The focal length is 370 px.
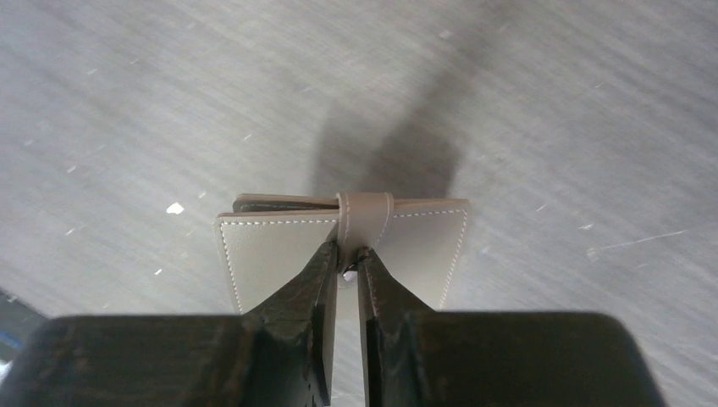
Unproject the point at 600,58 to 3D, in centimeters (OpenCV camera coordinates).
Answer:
(11.1, -6.7, 16.4)

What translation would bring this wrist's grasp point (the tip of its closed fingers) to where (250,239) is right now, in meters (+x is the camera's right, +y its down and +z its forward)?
(-0.040, -0.005, 0.000)

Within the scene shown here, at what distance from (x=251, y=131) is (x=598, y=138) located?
0.18 meters

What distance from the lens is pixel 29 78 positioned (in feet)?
0.77

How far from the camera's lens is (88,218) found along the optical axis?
0.27m

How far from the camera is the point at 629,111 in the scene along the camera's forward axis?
0.17 m

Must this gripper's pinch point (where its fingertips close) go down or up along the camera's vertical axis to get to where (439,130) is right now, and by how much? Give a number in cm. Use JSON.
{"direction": "up", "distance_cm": 5.9}

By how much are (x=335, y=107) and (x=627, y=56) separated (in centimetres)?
13.8

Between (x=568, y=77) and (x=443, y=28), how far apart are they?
0.06 meters

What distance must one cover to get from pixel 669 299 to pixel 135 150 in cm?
33.4

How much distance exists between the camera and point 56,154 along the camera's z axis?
25.6 cm

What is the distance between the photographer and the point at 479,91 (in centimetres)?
18.1

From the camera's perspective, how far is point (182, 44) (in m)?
0.20

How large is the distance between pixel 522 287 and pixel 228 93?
207 millimetres

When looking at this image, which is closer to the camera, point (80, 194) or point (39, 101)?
point (39, 101)

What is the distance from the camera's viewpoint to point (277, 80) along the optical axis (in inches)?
7.89

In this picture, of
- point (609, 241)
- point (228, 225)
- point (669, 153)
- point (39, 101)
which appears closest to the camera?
point (228, 225)

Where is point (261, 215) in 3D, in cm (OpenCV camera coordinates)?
(-3.7, 0.3, 14.6)

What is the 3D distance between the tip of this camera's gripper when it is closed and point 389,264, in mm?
19

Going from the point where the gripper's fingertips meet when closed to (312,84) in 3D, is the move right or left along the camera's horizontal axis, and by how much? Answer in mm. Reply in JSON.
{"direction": "left", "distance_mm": 20}

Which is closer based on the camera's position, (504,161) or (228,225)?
(228,225)

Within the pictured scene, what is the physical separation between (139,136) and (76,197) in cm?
8.4

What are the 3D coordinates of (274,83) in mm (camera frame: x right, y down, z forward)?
(-44, -69, 201)

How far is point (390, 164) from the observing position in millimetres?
206

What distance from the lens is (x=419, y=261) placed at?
157mm

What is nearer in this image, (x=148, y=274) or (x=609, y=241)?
(x=609, y=241)

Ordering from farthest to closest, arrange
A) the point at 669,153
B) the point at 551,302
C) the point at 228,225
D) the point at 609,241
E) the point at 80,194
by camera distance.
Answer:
the point at 80,194
the point at 551,302
the point at 609,241
the point at 669,153
the point at 228,225
